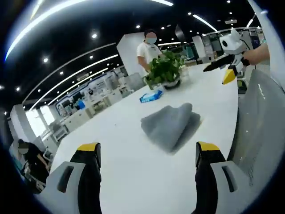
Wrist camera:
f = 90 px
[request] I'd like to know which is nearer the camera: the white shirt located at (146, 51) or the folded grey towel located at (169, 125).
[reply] the folded grey towel
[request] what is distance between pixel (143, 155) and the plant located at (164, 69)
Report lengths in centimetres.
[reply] around 60.8 centimetres
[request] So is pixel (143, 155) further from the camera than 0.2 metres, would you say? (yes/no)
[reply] yes
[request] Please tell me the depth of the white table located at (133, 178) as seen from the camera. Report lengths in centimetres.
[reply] around 20.2 centimetres
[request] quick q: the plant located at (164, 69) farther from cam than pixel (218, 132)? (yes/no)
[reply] yes
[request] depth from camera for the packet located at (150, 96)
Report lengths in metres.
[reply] around 0.711 metres
